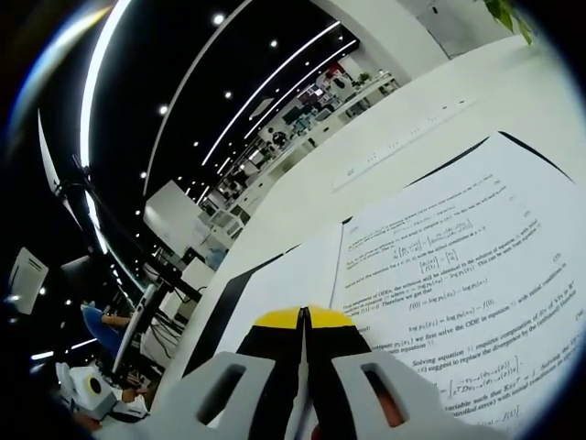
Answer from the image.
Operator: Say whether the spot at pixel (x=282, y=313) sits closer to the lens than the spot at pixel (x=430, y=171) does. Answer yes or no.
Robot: yes
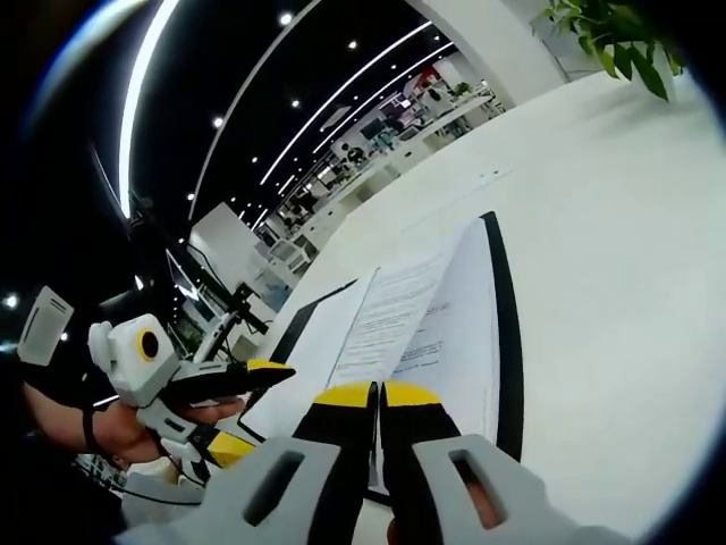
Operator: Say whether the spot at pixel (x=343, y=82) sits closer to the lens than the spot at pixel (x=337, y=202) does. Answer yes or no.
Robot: no
